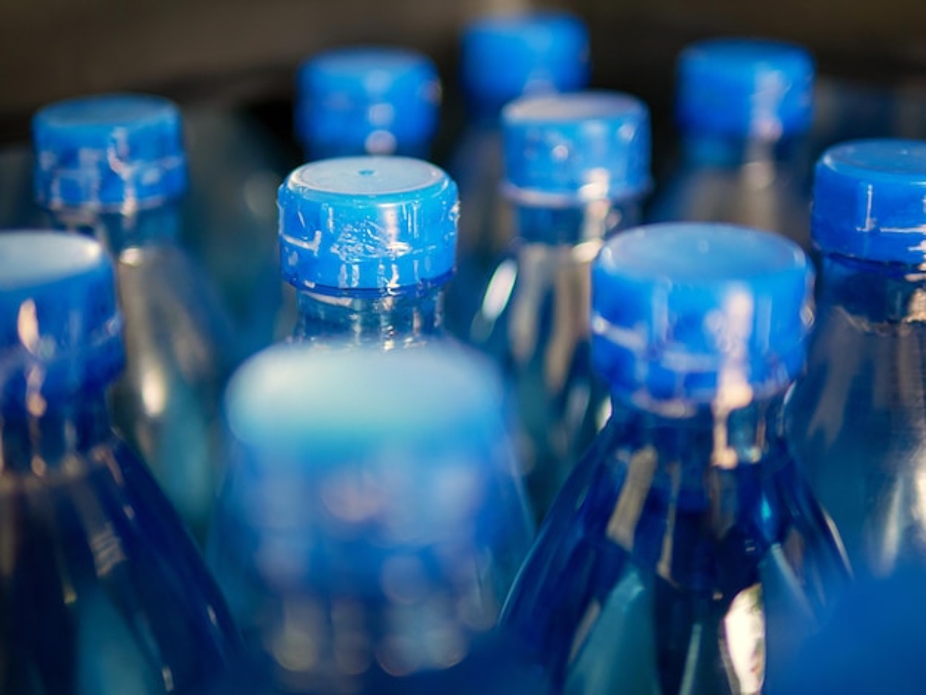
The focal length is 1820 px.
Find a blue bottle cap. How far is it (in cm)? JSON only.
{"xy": [698, 312], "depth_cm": 25.2}
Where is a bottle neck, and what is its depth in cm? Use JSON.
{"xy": [370, 318], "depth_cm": 30.0}
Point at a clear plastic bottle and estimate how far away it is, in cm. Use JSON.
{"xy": [157, 281], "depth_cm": 37.1}
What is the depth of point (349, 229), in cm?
28.2
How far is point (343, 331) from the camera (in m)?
0.300
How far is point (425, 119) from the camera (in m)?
0.421
